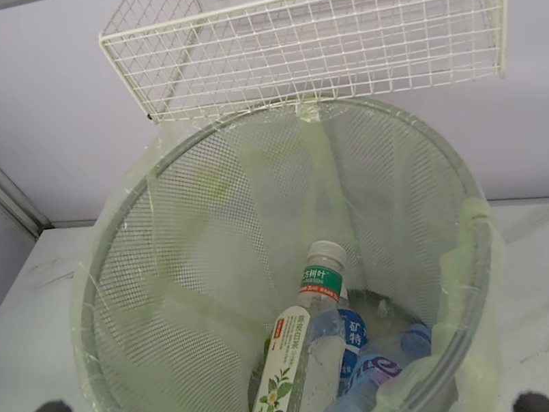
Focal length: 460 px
Could you tell me how far apart the leaf-printed label at [289, 378] and pixel [2, 215] really are?
Answer: Around 64.1 centimetres, point to point.
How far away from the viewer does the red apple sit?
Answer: I'd need a view that shows the red apple, and this one doesn't.
From the camera, how far is pixel [479, 280]?
Answer: The camera is 24.1 centimetres from pixel [479, 280].
